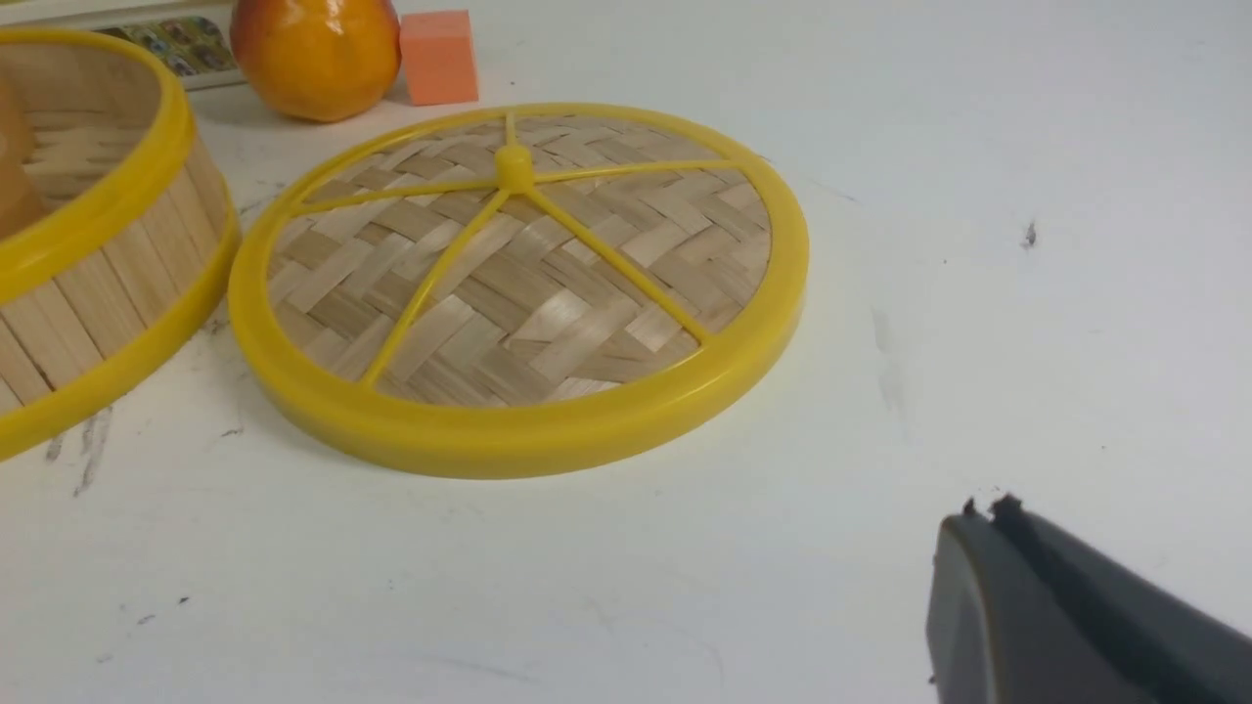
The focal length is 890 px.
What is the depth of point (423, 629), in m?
0.246
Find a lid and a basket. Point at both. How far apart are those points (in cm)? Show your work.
Lid: pixel (523, 272), depth ~ 30.9 cm
Basket: pixel (114, 260), depth ~ 30.2 cm
Difference across the image ~ 13.8 cm
Depth difference = 30.9 - 30.2 = 0.7 cm
Straight-line distance = sqrt(difference across the image**2 + depth difference**2) = sqrt(13.8**2 + 0.7**2) = 13.8 cm
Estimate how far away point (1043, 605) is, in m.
0.089
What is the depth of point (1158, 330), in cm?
31.7
